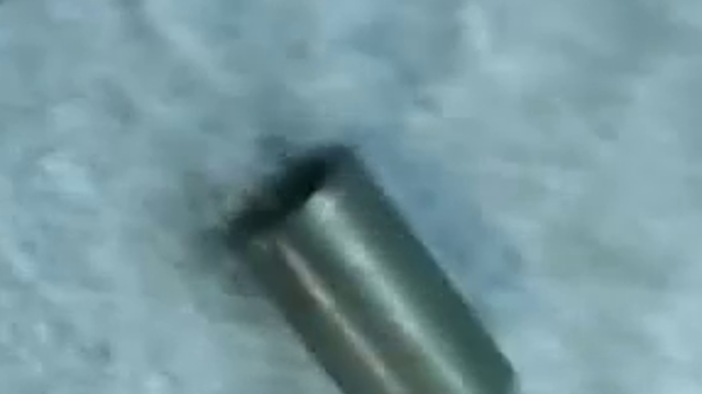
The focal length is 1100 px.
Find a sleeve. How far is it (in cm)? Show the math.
Pixel: (375, 297)
Opposite edges: (312, 353), (434, 259)
Span in the image = √((434 - 312)² + (353 - 259)²) = 154 px
Physical span ≈ 1.8 cm
Distance from the camera = focal length × physical span / span in the image = 1100 × 1.8 / 154 = 12.9 cm
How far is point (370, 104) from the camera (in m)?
0.13
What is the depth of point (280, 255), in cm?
12.3
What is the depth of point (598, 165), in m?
0.13
